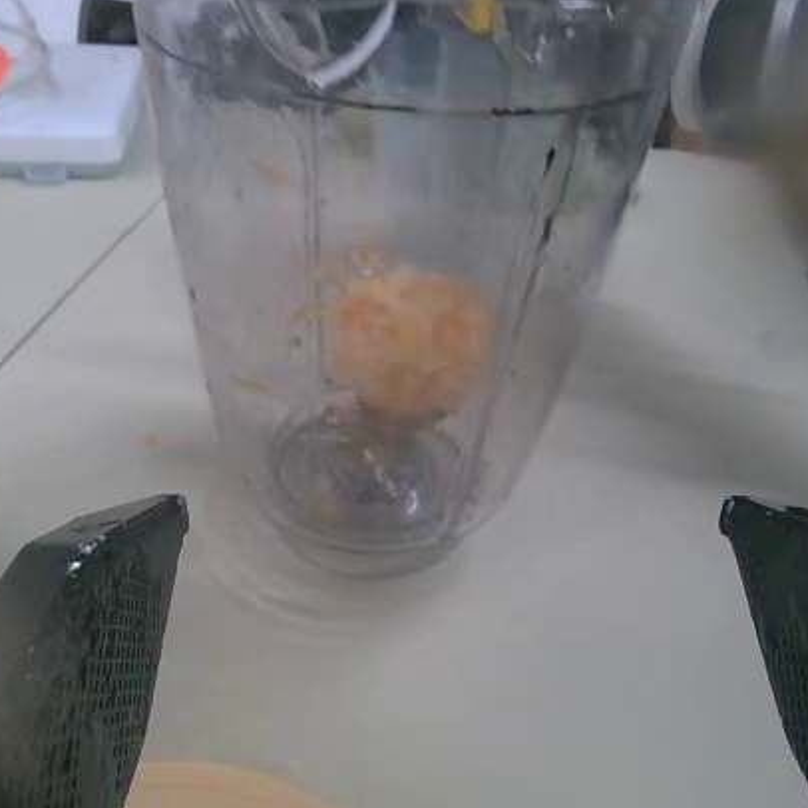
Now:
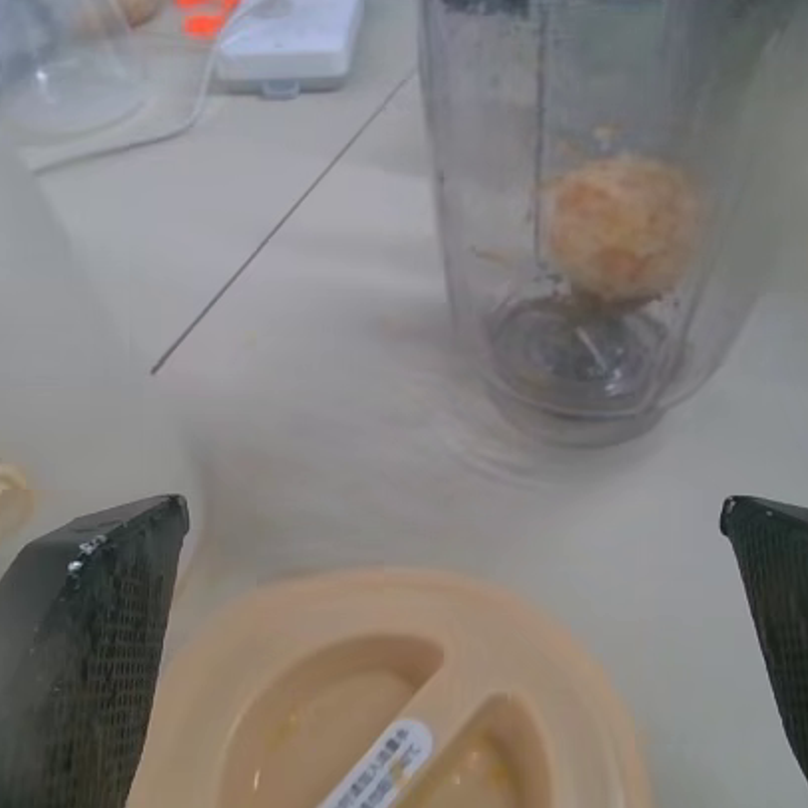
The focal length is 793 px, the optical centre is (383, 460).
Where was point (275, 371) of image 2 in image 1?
[25, 498]
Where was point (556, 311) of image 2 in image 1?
[343, 431]
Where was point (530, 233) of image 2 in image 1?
[303, 352]
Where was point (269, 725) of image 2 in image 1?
out of view
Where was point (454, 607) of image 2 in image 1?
[234, 802]
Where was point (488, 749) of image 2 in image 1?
out of view
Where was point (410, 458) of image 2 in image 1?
[187, 599]
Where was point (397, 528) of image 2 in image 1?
[170, 689]
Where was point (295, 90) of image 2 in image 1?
[62, 176]
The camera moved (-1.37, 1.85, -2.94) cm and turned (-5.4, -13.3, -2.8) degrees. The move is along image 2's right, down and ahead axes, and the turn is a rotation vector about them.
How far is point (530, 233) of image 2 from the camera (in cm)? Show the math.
Same point in image 1: (303, 352)
Lens distortion: small
With the camera's turn undone = (303, 352) rotated by (5.4, 13.3, 2.8) degrees = (496, 274)
Parallax in y = 274 - 233 = 41 px
Pixels from centre = 274 - 460 = -186 px
Depth = (focal length * move down - pixels from centre * move ahead) / parallax = (793 * 1.85 - (-186) * (-2.94)) / 41 = (1467.05 - 546.84) / 41 = 920.21 / 41 = 22.4 cm
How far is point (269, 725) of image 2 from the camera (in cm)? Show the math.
Same point in image 1: out of view, so can't triangulate
Depth ~ 19.8 cm
